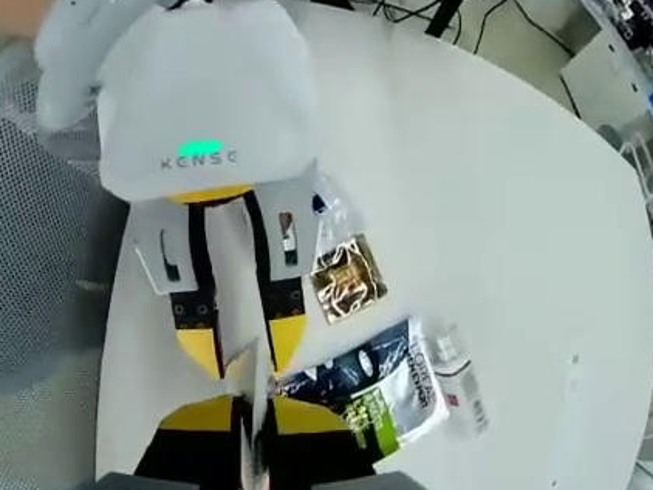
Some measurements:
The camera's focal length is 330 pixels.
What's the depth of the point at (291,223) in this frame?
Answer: 0.150 meters
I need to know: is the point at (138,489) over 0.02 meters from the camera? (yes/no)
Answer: yes
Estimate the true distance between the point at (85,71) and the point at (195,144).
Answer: 0.035 meters
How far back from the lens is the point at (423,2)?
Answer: 1.474 meters
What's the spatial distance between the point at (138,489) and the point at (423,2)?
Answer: 2.155 meters
